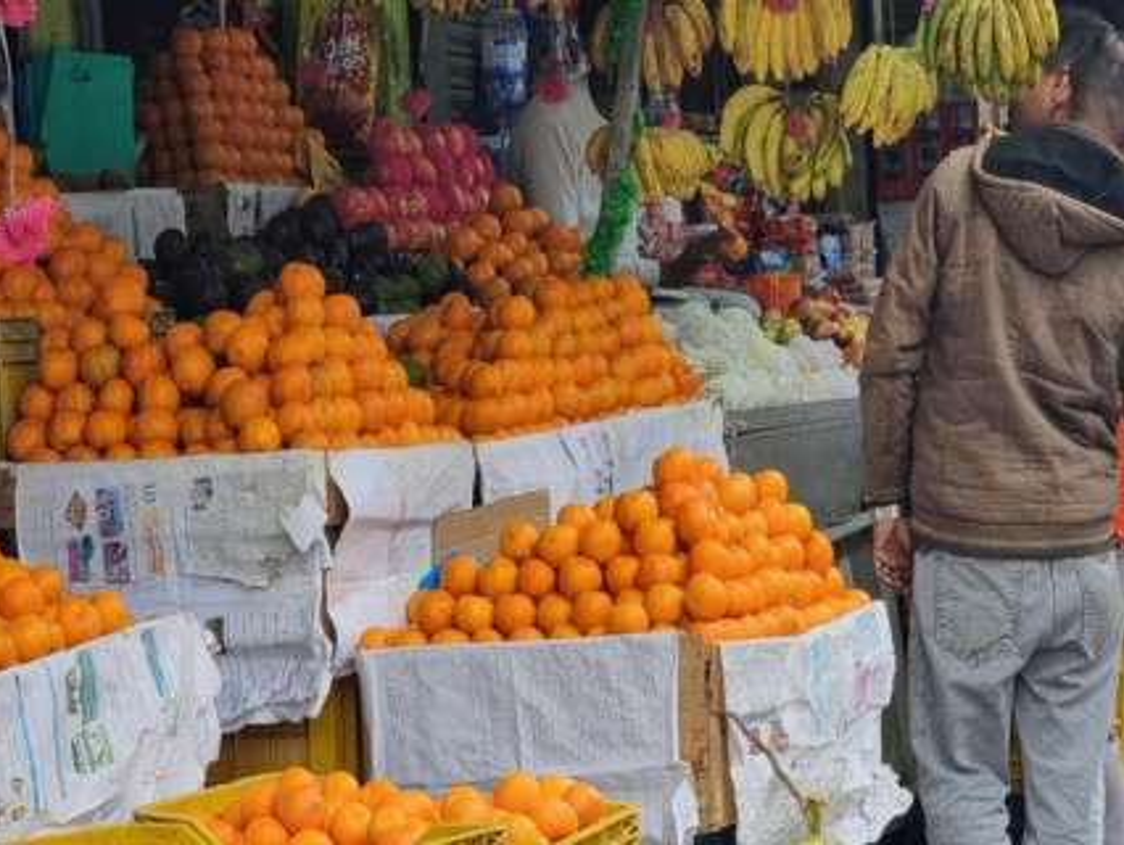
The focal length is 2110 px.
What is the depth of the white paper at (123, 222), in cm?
673.8
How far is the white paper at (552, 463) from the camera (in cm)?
580.1
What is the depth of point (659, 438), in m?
6.482
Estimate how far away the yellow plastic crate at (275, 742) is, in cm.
505.9
